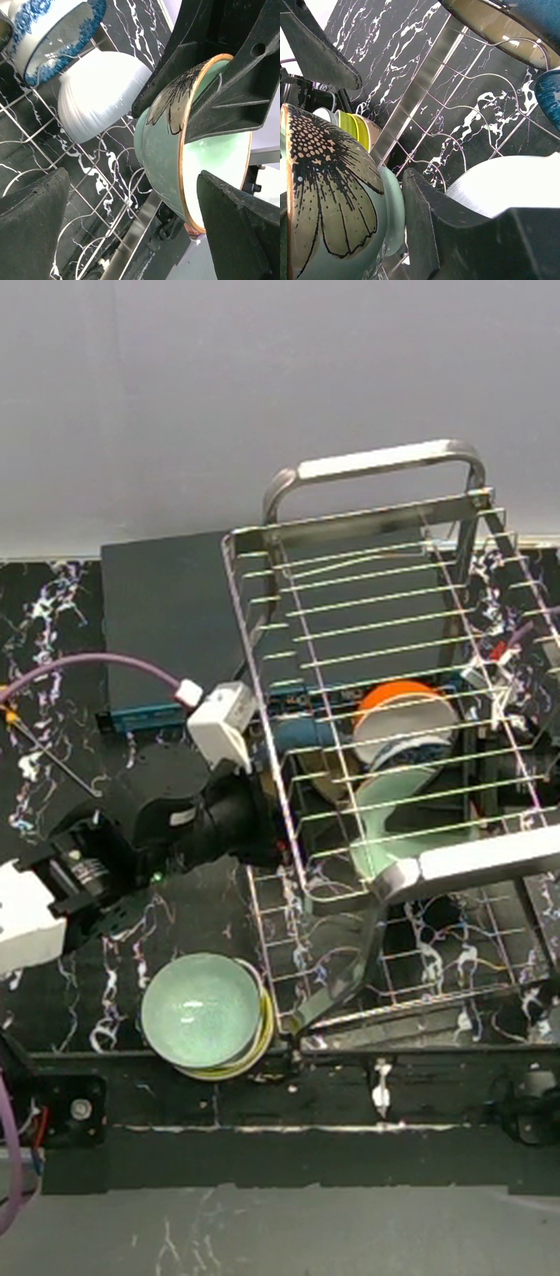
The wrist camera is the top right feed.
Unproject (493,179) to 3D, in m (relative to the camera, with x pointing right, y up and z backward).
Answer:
(0.042, -0.023, -0.158)

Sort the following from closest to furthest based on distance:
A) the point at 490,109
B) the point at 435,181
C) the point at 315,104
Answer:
the point at 490,109 < the point at 435,181 < the point at 315,104

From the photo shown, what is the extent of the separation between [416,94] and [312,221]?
0.334 metres

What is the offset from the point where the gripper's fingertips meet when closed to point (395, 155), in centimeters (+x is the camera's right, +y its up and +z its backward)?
(-0.9, -0.6, -26.3)

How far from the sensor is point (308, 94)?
1.629 feet

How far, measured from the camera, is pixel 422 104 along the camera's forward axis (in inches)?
15.22

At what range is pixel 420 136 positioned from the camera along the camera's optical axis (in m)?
0.378

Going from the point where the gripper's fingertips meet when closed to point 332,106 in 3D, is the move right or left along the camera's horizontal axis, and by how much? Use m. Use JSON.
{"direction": "left", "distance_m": 0.162}

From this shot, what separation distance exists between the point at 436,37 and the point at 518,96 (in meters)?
0.167

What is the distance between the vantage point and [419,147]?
0.377m

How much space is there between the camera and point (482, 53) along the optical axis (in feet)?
1.087

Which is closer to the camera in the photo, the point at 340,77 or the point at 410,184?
the point at 410,184

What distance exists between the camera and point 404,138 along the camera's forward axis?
401 millimetres

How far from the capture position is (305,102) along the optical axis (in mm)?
487

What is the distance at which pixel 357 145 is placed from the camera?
0.391ft

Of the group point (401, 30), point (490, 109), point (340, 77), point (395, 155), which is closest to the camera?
point (340, 77)

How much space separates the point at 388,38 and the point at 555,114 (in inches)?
14.35

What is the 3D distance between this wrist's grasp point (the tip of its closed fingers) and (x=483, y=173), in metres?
0.074

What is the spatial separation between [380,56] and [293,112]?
1.342 ft

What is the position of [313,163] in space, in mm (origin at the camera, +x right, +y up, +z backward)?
(-40, -9, -90)

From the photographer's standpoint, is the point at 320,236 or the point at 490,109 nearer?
the point at 320,236

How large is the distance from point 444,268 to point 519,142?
229mm

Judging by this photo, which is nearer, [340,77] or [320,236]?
[320,236]

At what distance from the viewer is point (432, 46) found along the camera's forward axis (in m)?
0.387

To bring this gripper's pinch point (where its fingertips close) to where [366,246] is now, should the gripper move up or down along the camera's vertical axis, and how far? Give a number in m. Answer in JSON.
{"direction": "down", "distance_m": 0.021}

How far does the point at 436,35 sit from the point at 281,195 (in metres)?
0.360

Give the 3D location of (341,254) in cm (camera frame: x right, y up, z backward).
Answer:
(-2.7, -4.0, -8.4)
